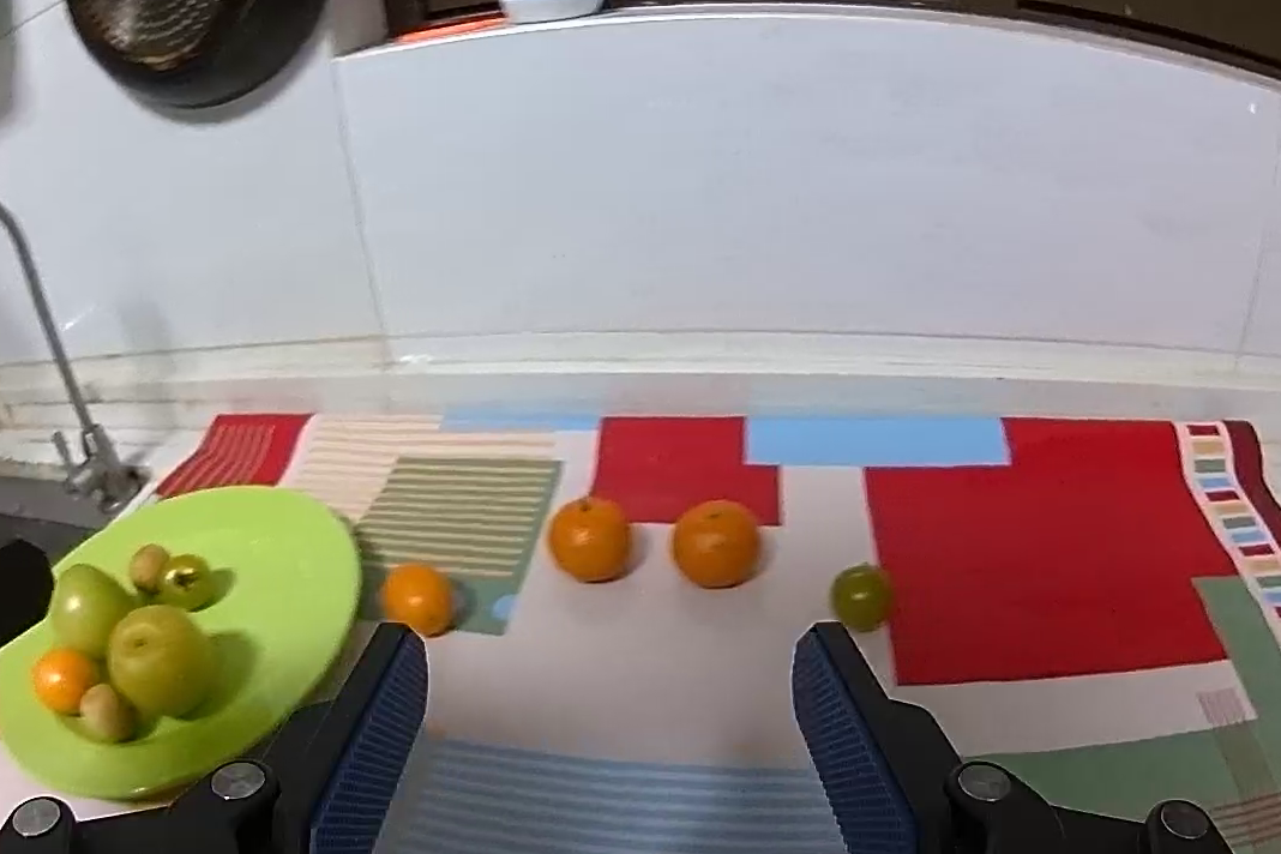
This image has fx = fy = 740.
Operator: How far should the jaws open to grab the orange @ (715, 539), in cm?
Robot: roughly 4.0 centimetres
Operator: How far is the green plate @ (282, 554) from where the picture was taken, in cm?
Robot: roughly 36.6 centimetres
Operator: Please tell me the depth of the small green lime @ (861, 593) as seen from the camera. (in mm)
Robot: roughly 299 millimetres
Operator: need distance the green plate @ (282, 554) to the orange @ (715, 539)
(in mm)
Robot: roughly 227 millimetres
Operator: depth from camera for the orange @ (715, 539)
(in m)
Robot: roughly 0.327 metres
